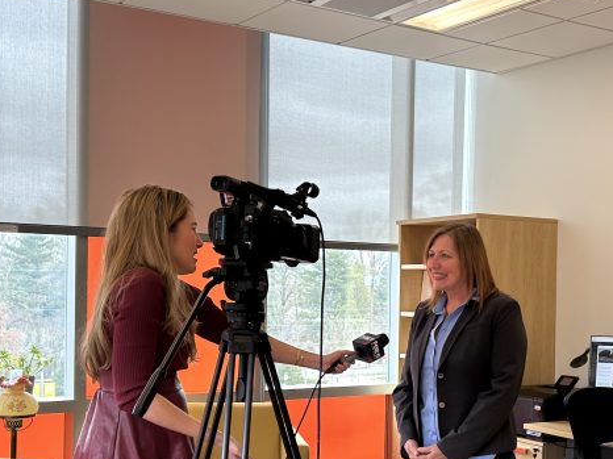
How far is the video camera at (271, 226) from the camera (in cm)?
193.3
